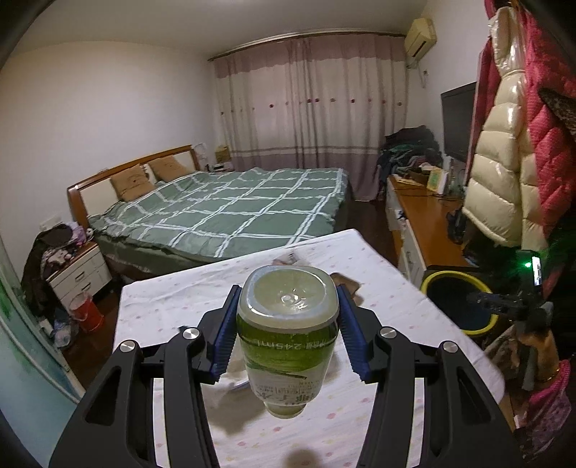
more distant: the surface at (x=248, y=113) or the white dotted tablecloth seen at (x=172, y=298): the surface at (x=248, y=113)
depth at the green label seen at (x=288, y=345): 9.0 centimetres
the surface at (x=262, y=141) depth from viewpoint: 317.2 centimetres
